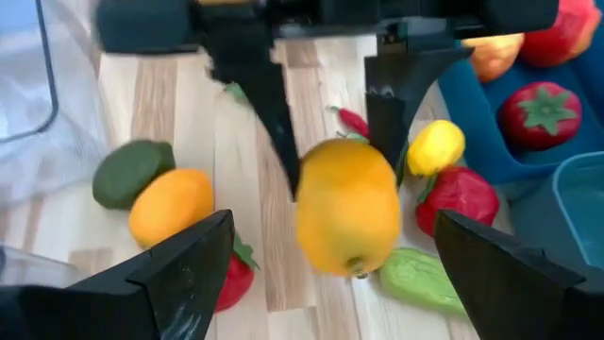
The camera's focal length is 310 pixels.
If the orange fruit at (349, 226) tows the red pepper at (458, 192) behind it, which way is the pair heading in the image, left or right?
left
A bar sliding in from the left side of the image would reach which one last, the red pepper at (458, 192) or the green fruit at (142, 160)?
the red pepper
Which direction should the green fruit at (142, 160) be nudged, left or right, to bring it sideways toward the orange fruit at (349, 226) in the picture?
right
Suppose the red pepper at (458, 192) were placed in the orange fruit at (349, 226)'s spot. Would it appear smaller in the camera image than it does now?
no
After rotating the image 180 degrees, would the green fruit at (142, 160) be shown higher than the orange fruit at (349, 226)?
no
